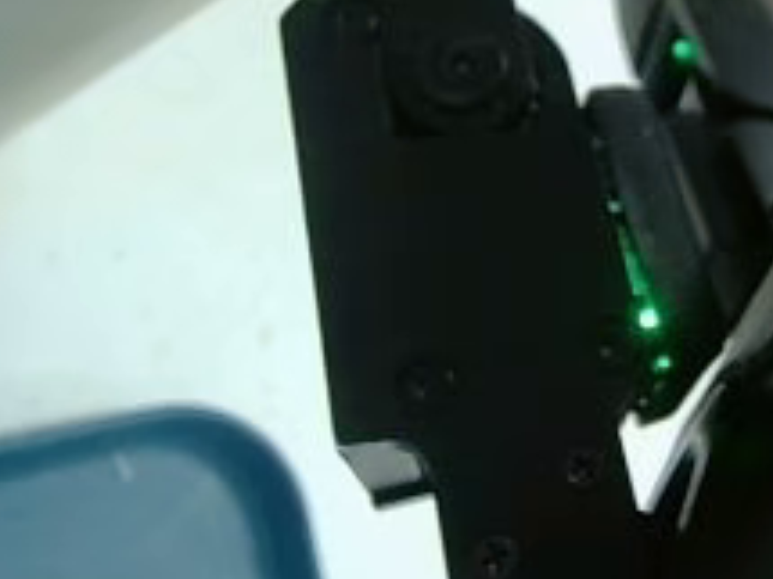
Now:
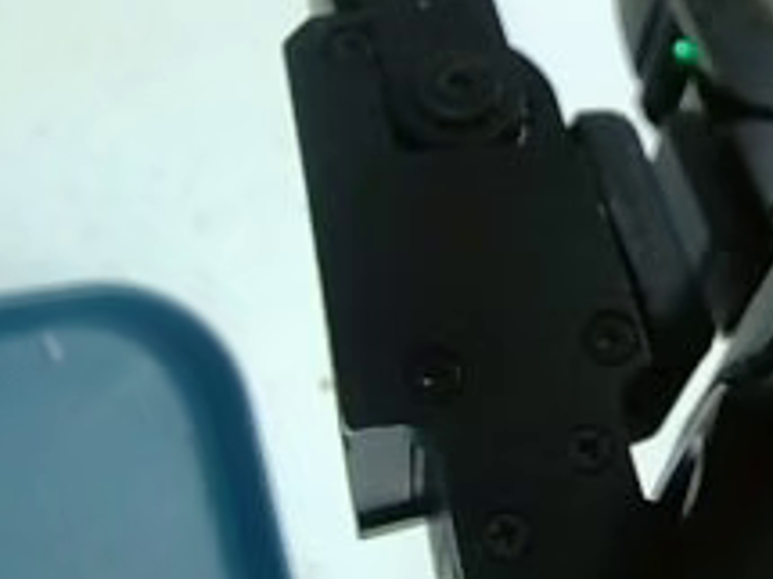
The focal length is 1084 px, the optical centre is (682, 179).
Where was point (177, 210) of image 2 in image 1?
[244, 325]
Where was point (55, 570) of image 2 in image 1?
out of view
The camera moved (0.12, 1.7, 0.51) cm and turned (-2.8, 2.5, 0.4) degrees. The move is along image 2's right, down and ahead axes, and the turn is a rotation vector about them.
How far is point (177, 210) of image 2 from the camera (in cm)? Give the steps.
Match in image 1: (244, 325)
Lens distortion: small
Corrected for the turn = (244, 325) rotated by (2.8, -2.5, -0.4) degrees = (191, 277)
Disparity in y = 277 - 210 = 67 px
Pixels from centre = 277 - 179 = 98 px
Depth = (focal length * move down - pixels from centre * move ahead) / disparity = (1084 * 1.7 - 98 * 0.51) / 67 = (1842.8 - 49.98) / 67 = 1792.82 / 67 = 26.8 cm
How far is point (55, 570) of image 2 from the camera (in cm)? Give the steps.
Match in image 1: out of view, so can't triangulate
Depth by eye ~ 21.6 cm
